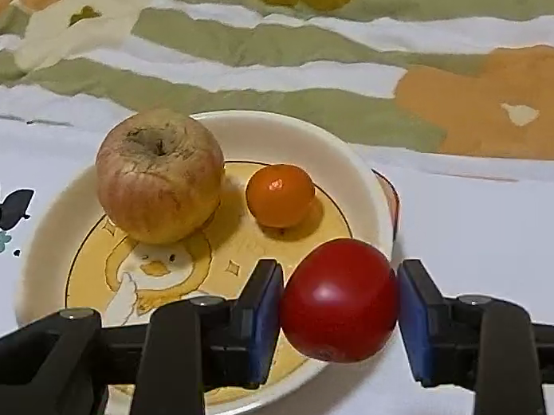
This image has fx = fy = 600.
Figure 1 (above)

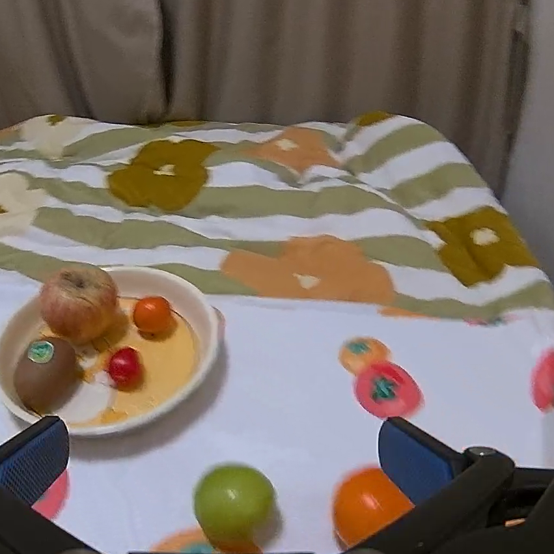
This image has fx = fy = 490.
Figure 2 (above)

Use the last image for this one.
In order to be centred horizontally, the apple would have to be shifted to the right.
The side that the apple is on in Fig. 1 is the left.
